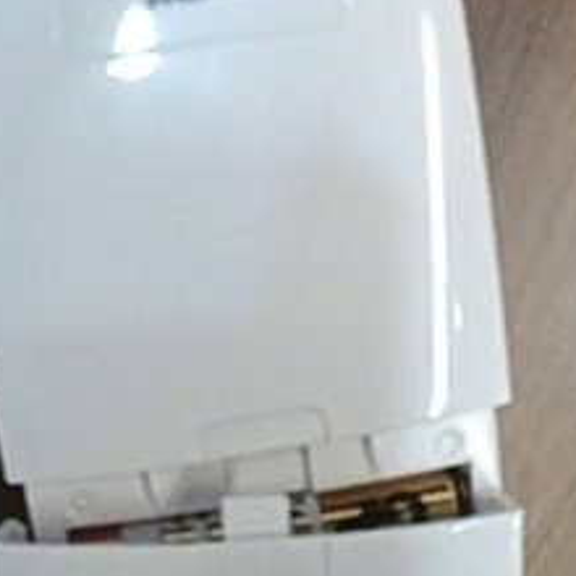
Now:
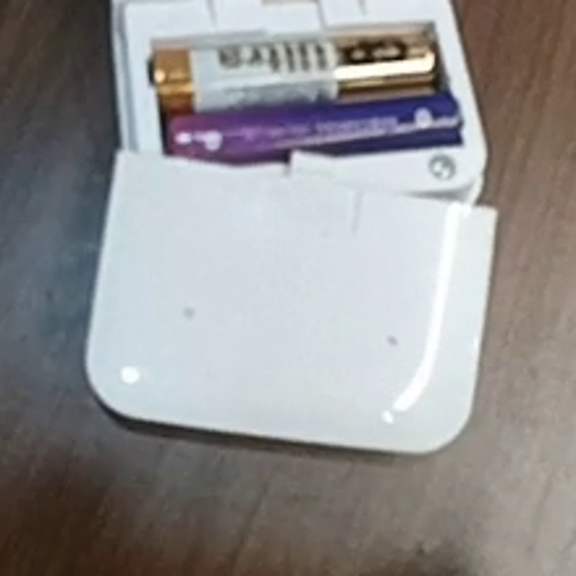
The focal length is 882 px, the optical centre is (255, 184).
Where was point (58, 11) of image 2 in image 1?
out of view
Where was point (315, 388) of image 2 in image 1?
out of view
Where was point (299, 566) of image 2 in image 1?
out of view
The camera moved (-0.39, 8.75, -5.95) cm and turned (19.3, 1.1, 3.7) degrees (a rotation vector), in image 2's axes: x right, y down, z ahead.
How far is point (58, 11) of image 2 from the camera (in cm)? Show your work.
In image 1: out of view, so can't triangulate
Depth by eye ≈ 14.4 cm
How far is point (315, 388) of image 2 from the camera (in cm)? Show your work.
In image 1: out of view, so can't triangulate
Depth by eye ≈ 11.6 cm
